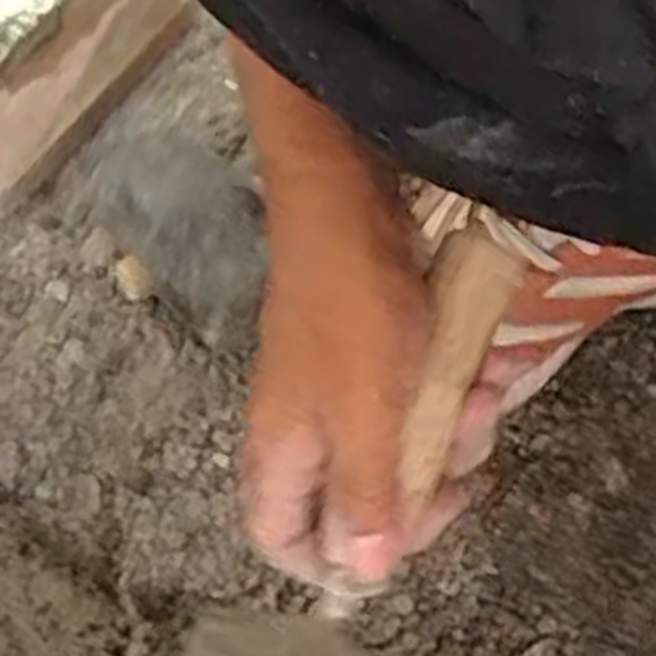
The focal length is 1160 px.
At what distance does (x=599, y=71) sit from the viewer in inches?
10.53

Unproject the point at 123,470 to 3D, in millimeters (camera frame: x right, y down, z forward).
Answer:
(-99, 70, 575)

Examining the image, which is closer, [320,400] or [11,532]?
[320,400]

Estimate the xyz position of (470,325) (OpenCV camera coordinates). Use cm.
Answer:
(5.2, -0.1, 42.1)

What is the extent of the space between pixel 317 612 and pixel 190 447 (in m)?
0.162

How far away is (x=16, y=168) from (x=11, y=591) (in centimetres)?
24.4

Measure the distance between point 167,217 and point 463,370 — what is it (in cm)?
20.0

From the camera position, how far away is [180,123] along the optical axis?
69.6 centimetres

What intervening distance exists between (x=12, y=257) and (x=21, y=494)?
148 mm

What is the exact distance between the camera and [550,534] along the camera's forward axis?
21.20 inches

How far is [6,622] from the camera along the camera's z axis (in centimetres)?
49.0

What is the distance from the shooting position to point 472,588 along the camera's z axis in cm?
52.5

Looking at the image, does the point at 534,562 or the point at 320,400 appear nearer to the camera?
the point at 320,400

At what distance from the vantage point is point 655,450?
555 millimetres

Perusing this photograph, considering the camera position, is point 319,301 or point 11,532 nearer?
point 319,301

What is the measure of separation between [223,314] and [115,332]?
8.1 cm

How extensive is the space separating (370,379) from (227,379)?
0.222 metres

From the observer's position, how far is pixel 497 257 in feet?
1.391

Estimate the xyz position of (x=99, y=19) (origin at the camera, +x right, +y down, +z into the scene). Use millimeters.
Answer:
(-127, -173, 679)

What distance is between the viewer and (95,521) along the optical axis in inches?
21.95

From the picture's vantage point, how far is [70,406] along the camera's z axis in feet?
1.931
